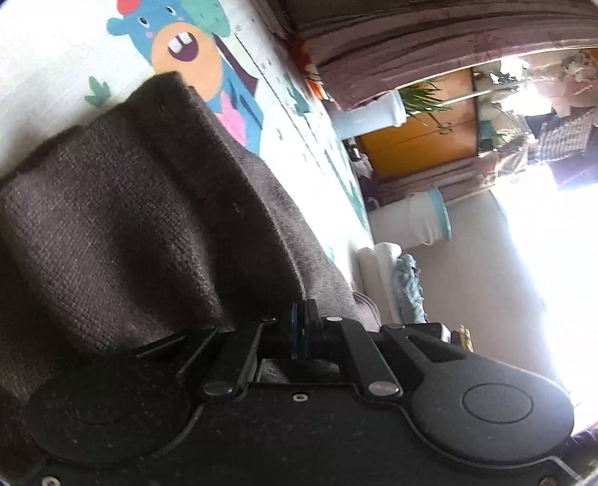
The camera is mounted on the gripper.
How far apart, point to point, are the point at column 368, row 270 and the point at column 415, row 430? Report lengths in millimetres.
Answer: Around 691 mm, point to point.
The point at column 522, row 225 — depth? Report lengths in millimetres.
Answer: Its depth is about 1575 mm.
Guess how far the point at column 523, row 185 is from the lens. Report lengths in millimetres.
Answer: About 1682 mm from the camera.
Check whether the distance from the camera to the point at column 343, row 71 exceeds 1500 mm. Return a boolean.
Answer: False
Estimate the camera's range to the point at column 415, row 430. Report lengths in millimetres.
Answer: Maybe 45 mm.
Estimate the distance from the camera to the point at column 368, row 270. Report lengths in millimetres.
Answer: Roughly 716 mm from the viewpoint.
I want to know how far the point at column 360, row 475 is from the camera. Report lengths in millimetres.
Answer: Depth: 35 mm.
